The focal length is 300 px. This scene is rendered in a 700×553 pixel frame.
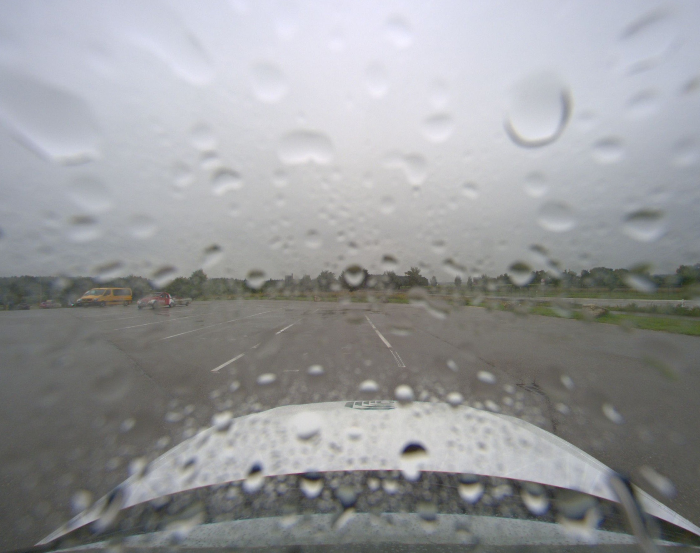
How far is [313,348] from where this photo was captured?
7746mm

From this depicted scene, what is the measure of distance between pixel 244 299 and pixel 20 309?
59.6 metres

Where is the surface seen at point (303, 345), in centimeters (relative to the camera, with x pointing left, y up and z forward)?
(127, -190, 848)

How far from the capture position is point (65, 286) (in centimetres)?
5171

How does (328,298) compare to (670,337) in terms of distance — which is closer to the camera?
(670,337)

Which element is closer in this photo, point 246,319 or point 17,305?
point 246,319

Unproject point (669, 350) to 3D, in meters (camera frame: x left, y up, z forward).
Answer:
(-6.95, -1.59, 6.15)

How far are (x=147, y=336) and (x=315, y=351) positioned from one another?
6906mm

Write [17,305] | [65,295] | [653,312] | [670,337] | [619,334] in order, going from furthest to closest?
[17,305] → [65,295] → [653,312] → [619,334] → [670,337]

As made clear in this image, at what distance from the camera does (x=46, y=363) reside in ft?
23.0

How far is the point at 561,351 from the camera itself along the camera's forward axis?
21.2 ft

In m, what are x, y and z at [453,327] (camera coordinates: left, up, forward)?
(-3.82, -1.87, 10.85)

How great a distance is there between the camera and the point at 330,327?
12471 mm

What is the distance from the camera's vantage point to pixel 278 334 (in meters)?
10.4

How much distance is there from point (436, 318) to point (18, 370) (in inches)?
544

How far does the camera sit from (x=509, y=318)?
13.2m

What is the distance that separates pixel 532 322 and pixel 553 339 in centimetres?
392

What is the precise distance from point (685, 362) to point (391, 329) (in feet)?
24.7

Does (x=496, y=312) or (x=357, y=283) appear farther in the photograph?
(x=357, y=283)

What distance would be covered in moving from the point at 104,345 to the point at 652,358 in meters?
13.4

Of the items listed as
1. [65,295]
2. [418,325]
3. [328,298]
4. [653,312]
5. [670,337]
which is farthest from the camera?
[65,295]

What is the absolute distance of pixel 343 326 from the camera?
12.4m

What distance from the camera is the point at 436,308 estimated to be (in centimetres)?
2122
